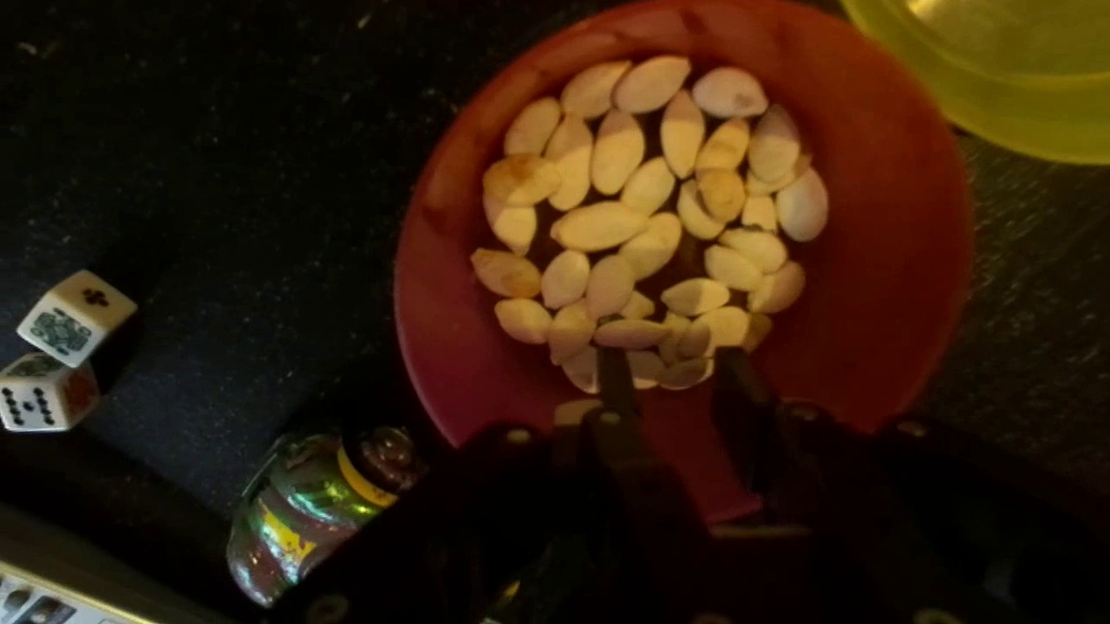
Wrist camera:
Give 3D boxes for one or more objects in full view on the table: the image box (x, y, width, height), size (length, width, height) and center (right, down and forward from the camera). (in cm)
- white poker die: [17, 270, 120, 98], [1.8, 1.6, 1.6], [-11.9, 0.0, 16.2] cm

